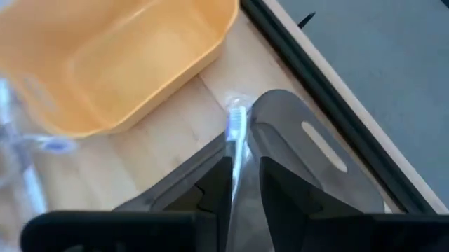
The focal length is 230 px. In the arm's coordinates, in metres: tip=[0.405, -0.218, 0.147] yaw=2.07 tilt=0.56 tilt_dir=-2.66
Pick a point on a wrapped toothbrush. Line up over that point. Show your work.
Wrapped toothbrush: pixel (236, 140)
Going straight down, the gripper lands at: (232, 169)
Gap right in the picture: about 0.000 m
Gap up in the picture: about 0.026 m
Picture right, in the arm's axes = (cos(yaw), sin(yaw)) = (cos(2.07), sin(2.07)) = (-0.479, 0.878)
Picture up, in the arm's axes = (-sin(yaw), cos(yaw)) = (-0.878, -0.479)
Move = gap right * picture right + gap up * picture up = 0.000 * (-0.479, 0.878) + 0.026 * (-0.878, -0.479) = (-0.023, -0.012) m
New position = tip + move = (0.405, -0.218) + (-0.023, -0.012) = (0.382, -0.230) m
Distance to move = sqrt((-0.023)^2 + (-0.012)^2) = 0.026 m
Lined up to begin with (within 0.02 m)? 0.026 >= 0.02, so no
